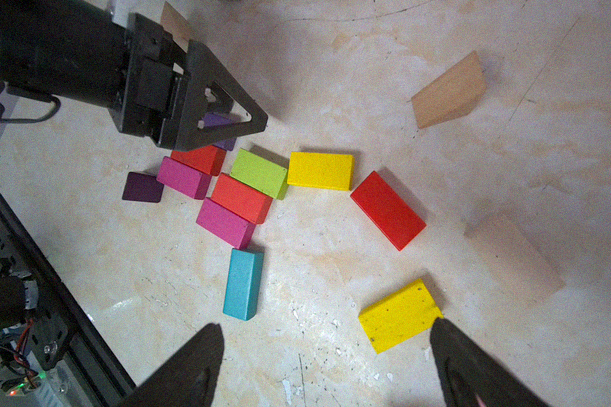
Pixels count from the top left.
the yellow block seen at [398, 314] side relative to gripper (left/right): right
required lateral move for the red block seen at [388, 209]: right
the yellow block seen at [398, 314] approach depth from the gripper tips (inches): 2.7
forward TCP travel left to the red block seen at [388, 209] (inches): 4.4
